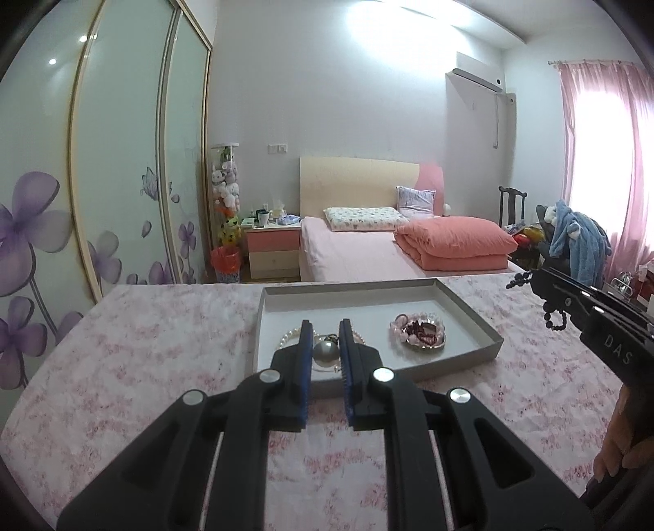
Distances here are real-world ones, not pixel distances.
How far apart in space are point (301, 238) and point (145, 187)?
1.241 meters

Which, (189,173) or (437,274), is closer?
(437,274)

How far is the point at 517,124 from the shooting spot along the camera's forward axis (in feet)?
6.852

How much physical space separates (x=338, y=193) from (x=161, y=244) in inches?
61.13

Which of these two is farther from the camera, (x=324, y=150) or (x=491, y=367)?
(x=324, y=150)

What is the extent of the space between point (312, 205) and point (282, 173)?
1.333 feet

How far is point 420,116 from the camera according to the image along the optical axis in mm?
2111

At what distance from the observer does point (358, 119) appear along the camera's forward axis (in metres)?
2.063

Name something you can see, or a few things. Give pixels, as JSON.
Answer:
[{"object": "white pearl strand", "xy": [288, 338]}]

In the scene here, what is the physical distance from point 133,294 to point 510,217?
304.9 centimetres

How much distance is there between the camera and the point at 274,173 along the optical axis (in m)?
2.146

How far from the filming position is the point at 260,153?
2.056m

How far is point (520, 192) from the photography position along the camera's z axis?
6.743 ft

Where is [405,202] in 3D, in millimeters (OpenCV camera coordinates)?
(751, -603, 2241)

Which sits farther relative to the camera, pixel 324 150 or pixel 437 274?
pixel 324 150

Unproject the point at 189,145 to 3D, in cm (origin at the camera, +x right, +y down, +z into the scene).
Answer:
(-106.9, -95.0, 158.7)

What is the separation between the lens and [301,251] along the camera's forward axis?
1.890 metres

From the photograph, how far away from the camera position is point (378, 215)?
2.036 m
